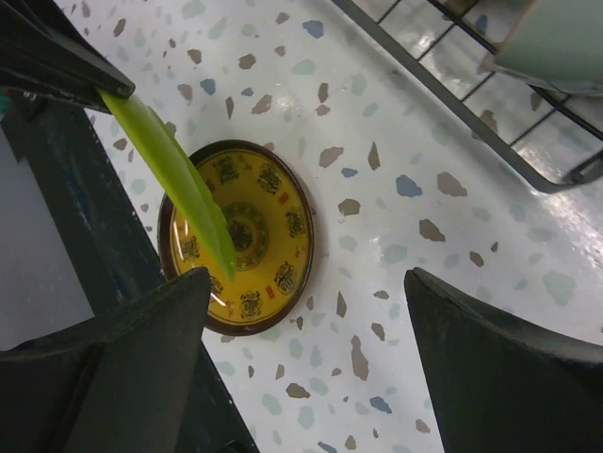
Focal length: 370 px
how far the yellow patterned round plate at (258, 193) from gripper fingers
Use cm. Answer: 15.3 cm
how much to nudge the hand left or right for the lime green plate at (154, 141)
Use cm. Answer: 6.8 cm left
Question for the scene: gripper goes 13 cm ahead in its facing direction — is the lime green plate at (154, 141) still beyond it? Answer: no
